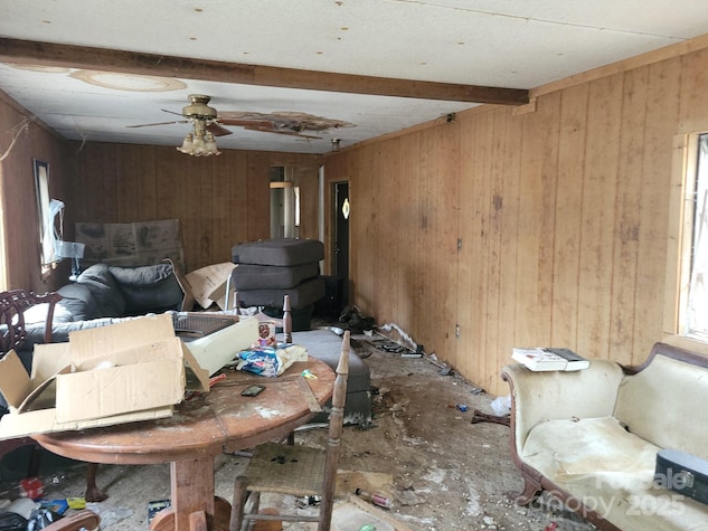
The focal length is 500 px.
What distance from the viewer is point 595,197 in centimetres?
300

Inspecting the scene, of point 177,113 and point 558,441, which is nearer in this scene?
point 558,441

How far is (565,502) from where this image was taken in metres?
2.27

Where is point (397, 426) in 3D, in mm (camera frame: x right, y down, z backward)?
(304, 1122, -3452)

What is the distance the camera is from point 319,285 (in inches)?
215

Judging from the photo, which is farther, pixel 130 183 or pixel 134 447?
pixel 130 183

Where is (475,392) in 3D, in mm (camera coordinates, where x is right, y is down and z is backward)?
(1000, 1046, -4066)

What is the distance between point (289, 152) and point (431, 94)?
4.61 m

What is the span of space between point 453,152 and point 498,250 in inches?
43.0

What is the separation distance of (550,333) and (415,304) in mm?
1986

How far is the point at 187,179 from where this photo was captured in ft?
23.4

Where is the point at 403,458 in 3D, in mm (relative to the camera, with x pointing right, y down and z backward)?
(299, 1176, -3011)

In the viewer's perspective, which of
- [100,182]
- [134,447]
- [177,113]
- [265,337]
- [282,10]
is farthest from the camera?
[100,182]

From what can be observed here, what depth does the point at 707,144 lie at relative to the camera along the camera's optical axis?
7.92 feet

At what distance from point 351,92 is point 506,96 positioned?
1117 mm

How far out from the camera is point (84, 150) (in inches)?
259

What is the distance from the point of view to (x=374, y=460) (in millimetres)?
2989

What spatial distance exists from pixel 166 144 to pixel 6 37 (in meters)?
4.60

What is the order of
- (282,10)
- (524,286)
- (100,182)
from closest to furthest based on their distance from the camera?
(282,10) < (524,286) < (100,182)

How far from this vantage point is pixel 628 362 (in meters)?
2.80

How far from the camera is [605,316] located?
9.64ft

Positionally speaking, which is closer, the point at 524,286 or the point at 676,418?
the point at 676,418

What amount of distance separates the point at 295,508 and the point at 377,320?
3791mm
